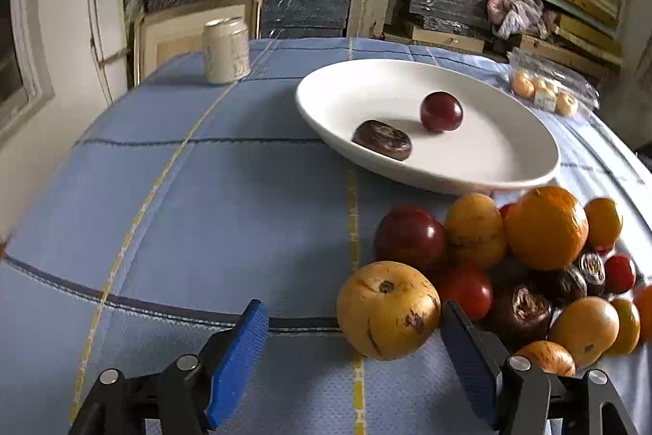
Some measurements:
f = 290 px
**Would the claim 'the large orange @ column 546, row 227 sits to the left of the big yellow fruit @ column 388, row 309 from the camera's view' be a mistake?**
yes

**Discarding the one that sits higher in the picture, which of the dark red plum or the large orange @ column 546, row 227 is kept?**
the large orange

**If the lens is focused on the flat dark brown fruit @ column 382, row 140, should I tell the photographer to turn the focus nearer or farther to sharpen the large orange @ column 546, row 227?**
nearer

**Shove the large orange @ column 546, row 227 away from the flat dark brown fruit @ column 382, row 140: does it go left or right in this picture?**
right

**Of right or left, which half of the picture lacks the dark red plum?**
left

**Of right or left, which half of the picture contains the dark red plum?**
right

